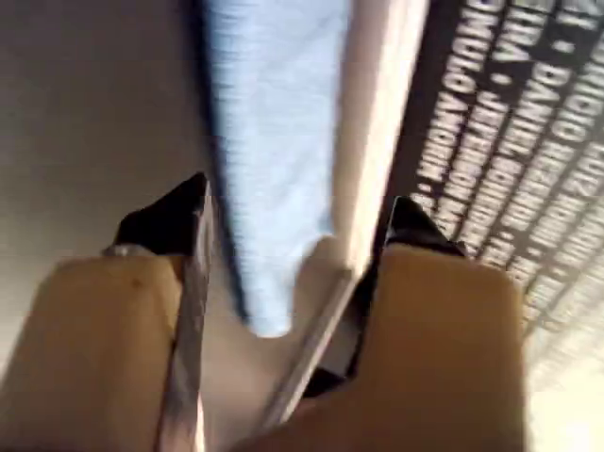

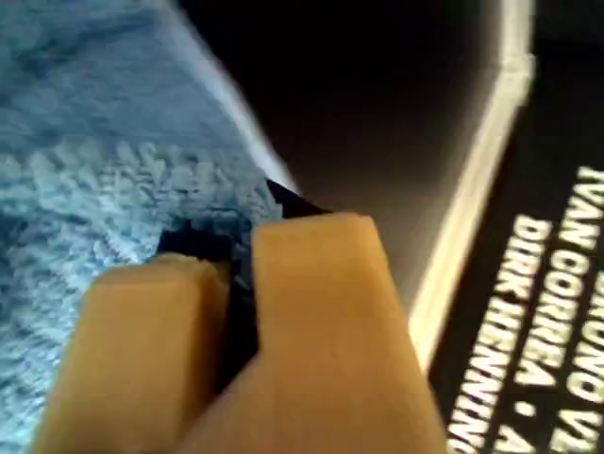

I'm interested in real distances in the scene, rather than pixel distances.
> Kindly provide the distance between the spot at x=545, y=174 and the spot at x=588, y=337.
Around 0.193 m.
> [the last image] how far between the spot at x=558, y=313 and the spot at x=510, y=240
roughly 0.094 m
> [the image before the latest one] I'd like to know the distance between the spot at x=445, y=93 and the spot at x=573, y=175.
~0.181 m
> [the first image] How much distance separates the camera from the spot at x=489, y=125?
Maybe 0.597 m.
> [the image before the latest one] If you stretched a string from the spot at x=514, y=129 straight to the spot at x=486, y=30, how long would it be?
My estimate is 0.129 m.
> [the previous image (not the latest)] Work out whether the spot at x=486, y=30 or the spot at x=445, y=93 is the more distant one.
My answer is the spot at x=445, y=93.
